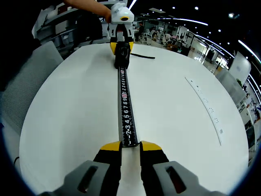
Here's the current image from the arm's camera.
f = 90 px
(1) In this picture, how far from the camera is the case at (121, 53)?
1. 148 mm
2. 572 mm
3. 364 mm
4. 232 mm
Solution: 4
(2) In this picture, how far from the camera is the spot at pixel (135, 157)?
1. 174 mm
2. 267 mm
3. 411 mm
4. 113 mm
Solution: 4
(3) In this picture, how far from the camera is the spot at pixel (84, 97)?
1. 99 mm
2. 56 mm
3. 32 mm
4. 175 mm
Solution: 4
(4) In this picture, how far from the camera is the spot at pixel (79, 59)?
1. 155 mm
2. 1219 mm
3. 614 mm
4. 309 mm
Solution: 4
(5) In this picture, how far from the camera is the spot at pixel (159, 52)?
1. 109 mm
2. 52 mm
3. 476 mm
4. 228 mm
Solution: 3
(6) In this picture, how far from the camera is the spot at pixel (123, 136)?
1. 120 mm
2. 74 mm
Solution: 1
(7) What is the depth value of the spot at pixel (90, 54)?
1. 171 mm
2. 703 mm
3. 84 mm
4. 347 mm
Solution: 4
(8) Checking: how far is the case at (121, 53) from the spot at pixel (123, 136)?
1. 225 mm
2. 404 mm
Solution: 1
